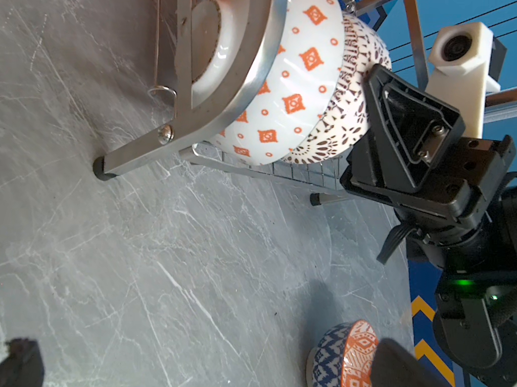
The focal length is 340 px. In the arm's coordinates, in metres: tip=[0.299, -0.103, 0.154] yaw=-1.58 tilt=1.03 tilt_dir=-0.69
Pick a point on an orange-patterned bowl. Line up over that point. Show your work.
Orange-patterned bowl: at (338, 362)
Spot straight below the gripper: (18, 314)
Offset right in the picture ~ 0.280 m
Offset up in the picture ~ -0.064 m
Picture right, in the arm's axes = (cos(yaw), sin(yaw)) = (cos(-1.58), sin(-1.58)) = (-0.009, -1.000)
Picture up, in the arm's axes = (-sin(yaw), cos(yaw)) = (1.000, -0.009)
Move = offset right * picture right + offset up * picture up = 0.280 * (-0.009, -1.000) + (-0.064) * (1.000, -0.009) = (-0.067, -0.279) m
Goal = tip + move = (0.299, -0.103) + (-0.067, -0.279) = (0.232, -0.382) m
Distance to move = sqrt((-0.067)**2 + (-0.279)**2) = 0.287 m
Lined up before moving (within 0.02 m)? 0.287 >= 0.02, so no
